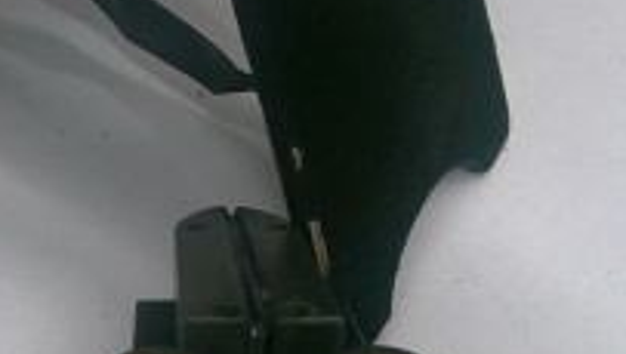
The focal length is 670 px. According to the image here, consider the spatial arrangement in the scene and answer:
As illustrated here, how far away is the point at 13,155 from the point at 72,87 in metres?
0.021

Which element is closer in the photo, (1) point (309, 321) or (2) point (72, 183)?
(1) point (309, 321)

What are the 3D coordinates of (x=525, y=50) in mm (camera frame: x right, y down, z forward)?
(47, -29, 169)

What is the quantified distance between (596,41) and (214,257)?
0.413ft

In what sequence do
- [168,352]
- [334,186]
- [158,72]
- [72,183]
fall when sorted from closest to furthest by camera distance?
[168,352]
[334,186]
[72,183]
[158,72]

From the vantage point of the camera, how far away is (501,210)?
14.1 centimetres

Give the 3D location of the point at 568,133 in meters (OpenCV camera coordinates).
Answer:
(0.053, -0.009, 0.156)

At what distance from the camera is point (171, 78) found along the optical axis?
14.7 cm

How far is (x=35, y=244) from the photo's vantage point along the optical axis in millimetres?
118

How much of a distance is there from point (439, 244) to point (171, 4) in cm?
8.4

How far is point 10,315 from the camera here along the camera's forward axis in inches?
4.32

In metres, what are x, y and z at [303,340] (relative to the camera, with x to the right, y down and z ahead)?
(-0.001, 0.017, 0.072)

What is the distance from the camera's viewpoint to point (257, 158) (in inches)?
5.47

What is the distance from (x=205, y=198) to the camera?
131mm

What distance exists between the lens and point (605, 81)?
0.549 ft

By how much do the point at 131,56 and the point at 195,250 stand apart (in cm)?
7.9

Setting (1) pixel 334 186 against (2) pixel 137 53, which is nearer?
(1) pixel 334 186

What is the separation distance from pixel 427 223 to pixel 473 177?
1.6cm

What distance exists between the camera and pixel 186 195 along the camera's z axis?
0.130 meters

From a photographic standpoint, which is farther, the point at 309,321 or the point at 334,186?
the point at 334,186

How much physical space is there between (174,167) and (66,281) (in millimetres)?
32

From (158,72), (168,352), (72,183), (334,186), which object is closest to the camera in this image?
(168,352)

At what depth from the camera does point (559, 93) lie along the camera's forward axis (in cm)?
16.3
